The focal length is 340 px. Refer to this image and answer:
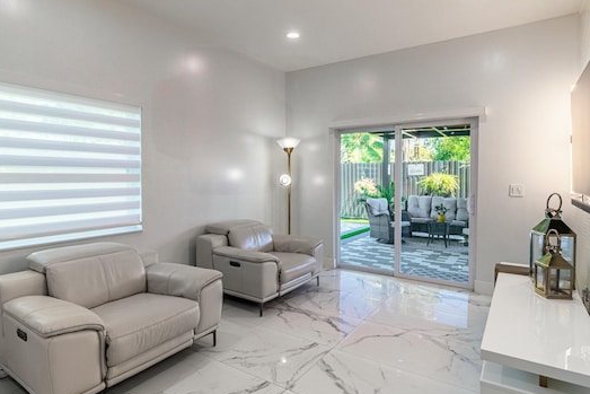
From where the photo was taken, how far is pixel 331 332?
297 cm

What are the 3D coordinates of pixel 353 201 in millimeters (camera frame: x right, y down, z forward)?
(888, 68, 5070)

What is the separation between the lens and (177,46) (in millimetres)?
3723

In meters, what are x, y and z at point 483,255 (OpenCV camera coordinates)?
(2.23, 0.69, 3.96)

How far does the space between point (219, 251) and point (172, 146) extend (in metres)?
1.24

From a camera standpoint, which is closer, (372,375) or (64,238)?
(372,375)

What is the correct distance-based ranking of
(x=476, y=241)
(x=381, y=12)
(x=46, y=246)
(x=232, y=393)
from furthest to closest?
(x=476, y=241) → (x=381, y=12) → (x=46, y=246) → (x=232, y=393)

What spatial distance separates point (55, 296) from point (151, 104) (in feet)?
6.57

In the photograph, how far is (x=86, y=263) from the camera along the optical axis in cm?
249

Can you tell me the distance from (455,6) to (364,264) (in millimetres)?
3356

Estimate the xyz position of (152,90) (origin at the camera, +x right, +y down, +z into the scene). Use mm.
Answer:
(-1450, -1084, 3480)

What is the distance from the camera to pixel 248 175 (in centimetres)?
474

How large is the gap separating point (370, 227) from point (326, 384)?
309cm

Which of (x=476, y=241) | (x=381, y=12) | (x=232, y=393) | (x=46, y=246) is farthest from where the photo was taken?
(x=476, y=241)

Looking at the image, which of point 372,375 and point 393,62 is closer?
point 372,375

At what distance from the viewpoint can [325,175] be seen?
16.6 ft

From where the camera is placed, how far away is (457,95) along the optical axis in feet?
13.2

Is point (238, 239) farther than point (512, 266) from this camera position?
Yes

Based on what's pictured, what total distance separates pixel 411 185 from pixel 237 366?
10.4 feet

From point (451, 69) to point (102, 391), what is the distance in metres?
4.55

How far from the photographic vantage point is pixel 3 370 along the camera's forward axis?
2.23 meters

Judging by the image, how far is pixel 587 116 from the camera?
7.35 ft

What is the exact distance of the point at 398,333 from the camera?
293 centimetres
